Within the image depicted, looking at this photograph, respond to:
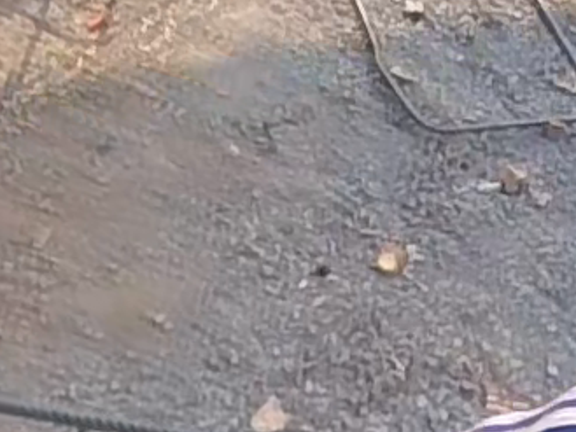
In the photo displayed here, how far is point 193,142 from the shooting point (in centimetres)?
127.6

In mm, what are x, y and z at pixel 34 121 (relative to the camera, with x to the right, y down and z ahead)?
(-305, -117, 1283)

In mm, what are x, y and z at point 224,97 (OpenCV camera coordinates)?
(-80, -154, 1319)

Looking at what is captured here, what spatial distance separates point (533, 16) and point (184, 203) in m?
0.65

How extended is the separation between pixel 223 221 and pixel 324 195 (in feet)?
0.40

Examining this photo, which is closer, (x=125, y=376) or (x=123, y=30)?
(x=125, y=376)

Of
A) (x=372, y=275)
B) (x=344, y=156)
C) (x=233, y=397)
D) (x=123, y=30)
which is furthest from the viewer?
(x=123, y=30)

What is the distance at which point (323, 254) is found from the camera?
1.13 metres

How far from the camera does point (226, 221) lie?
3.831ft

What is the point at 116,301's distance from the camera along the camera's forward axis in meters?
1.08

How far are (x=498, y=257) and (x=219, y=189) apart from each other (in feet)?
1.10

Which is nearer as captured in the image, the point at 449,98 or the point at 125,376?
the point at 125,376

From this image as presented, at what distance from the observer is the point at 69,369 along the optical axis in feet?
3.36

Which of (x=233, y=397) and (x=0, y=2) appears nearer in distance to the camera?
(x=233, y=397)

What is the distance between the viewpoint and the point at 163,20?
1439 mm

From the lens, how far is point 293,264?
1.12m

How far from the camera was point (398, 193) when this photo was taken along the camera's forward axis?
1.21m

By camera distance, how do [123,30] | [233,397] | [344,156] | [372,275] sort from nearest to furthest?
[233,397], [372,275], [344,156], [123,30]

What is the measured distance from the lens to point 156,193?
121.1 centimetres

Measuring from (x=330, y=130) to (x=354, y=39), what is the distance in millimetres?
215

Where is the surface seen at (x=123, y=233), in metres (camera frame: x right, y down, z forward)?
(-0.178, 0.018, 1.154)

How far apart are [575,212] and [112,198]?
0.54 m

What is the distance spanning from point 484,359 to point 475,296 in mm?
82
